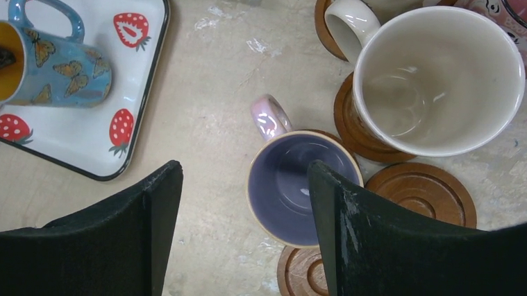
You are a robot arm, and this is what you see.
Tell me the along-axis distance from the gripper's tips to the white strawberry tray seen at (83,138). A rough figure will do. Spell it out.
eighteen centimetres
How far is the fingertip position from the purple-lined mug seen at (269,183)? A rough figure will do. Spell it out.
thirteen centimetres
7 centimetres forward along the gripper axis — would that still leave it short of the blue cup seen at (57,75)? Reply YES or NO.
YES
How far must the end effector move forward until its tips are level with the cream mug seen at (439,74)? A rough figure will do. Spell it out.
eleven centimetres
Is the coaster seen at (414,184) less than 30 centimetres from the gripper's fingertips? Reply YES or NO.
YES
